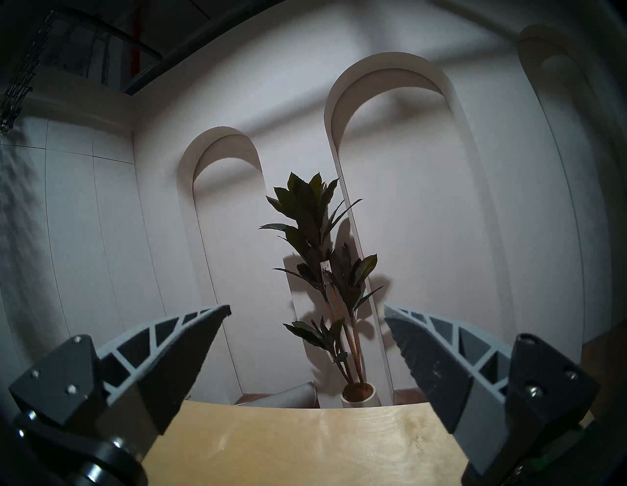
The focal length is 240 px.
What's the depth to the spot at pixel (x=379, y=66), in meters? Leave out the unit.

1.445

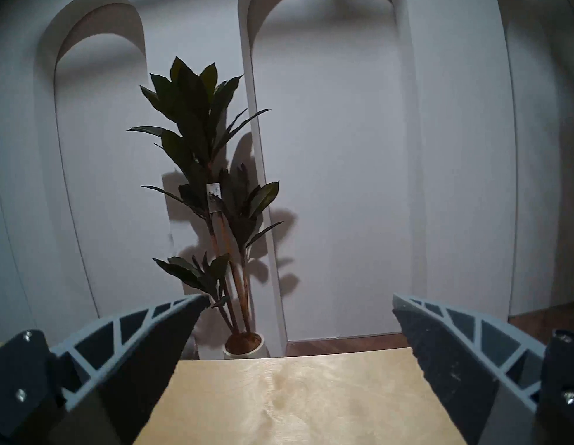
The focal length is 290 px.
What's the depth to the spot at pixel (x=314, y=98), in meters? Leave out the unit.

1.466

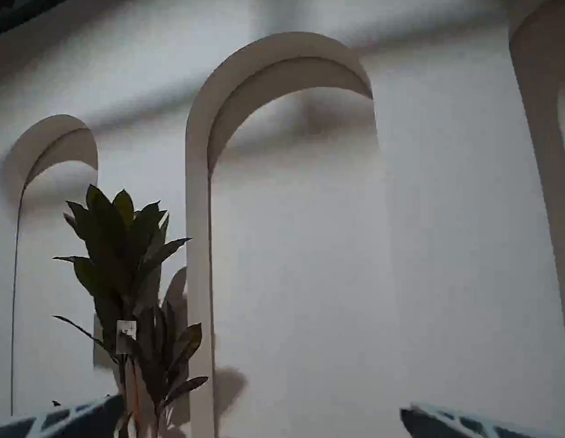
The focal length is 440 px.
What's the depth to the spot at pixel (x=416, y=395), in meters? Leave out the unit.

1.315

